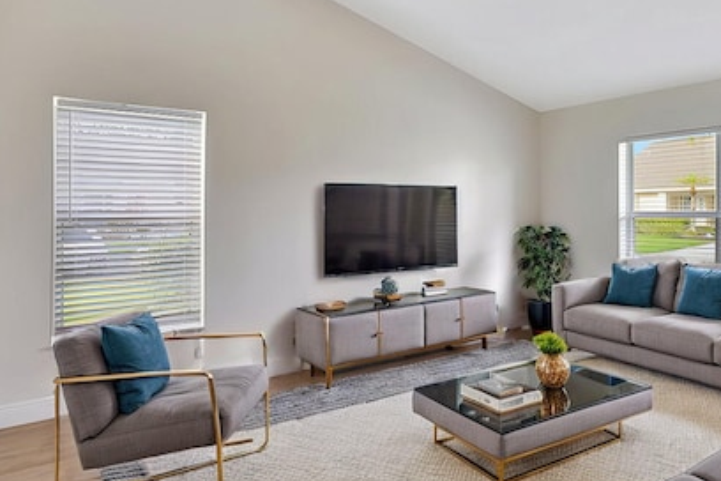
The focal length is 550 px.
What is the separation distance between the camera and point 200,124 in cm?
438

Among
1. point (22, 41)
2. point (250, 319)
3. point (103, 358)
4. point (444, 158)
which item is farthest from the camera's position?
point (444, 158)

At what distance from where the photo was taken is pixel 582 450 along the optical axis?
2.98 meters

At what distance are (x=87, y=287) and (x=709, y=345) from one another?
14.4 ft

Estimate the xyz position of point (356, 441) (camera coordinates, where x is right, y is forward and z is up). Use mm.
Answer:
(-15, 3311, -1184)

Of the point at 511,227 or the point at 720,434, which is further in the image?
the point at 511,227

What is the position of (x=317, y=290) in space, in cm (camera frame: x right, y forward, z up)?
(-36, 487, -43)

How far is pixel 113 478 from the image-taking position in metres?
3.04

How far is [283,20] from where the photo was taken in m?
4.65

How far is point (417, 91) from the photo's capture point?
5350 millimetres

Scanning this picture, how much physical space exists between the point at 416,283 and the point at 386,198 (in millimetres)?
895

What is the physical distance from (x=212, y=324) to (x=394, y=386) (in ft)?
4.84

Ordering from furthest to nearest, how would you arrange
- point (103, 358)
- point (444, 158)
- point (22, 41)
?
point (444, 158), point (22, 41), point (103, 358)

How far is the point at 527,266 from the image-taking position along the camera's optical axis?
5.95 metres

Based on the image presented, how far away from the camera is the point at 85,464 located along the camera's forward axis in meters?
2.63

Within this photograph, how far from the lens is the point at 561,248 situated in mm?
5855

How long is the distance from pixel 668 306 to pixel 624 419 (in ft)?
6.13

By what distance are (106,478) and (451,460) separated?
1.80m

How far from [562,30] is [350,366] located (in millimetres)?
3330

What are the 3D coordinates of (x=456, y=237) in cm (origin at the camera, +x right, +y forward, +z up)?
(100, 558, 3)

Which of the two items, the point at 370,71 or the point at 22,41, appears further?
the point at 370,71

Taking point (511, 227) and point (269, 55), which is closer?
point (269, 55)

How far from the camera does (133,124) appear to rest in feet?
13.6
